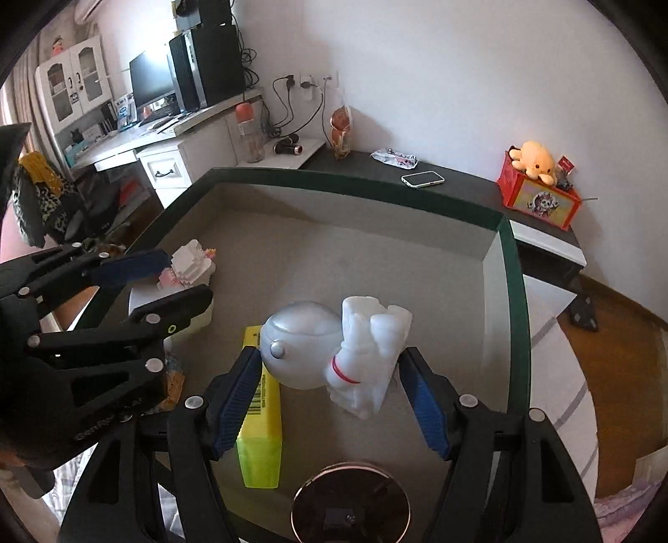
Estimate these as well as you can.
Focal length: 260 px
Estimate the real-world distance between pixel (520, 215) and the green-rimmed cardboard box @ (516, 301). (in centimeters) Roughly 90cm.
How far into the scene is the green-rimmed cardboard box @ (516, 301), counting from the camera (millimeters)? About 121mm from the camera.
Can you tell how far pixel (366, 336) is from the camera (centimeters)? 10cm, roughly.
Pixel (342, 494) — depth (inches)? Close to 3in.
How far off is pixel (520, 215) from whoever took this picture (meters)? Looks like 0.73m.
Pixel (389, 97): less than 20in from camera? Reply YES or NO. NO
